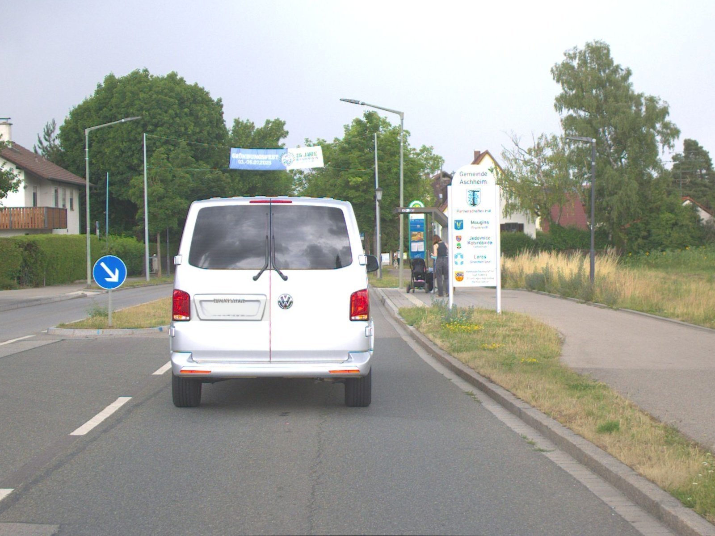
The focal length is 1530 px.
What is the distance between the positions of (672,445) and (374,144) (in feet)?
216

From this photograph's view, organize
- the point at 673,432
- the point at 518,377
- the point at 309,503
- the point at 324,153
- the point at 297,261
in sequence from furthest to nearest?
the point at 324,153 > the point at 518,377 > the point at 297,261 > the point at 673,432 > the point at 309,503

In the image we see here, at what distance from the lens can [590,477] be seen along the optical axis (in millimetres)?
10218

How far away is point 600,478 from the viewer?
10.2 m

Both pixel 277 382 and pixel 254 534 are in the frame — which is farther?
pixel 277 382

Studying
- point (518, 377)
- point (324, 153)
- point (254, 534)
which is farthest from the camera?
point (324, 153)

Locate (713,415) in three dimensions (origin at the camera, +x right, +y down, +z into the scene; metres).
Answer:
(3.14, 1.29, 13.52)

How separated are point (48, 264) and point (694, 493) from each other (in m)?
53.2

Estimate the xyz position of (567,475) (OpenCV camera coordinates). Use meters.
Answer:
(1.41, 1.38, 10.30)

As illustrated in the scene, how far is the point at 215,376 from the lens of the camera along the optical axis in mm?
13278

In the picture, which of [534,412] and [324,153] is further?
[324,153]

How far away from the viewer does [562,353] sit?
1993 cm

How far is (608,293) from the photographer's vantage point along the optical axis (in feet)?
125

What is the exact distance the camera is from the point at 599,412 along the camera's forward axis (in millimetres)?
12930

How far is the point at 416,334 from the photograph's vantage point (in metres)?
26.4

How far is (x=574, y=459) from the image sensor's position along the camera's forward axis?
36.7 ft

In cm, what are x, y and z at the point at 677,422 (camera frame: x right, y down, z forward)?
(271, 130, 1299)

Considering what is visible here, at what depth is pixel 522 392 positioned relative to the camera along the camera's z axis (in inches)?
583

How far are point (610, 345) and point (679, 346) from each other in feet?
3.26

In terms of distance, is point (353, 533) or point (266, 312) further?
point (266, 312)

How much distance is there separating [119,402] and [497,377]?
4189mm

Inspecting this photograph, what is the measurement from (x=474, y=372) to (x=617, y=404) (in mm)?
3914

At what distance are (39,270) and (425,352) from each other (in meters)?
39.6
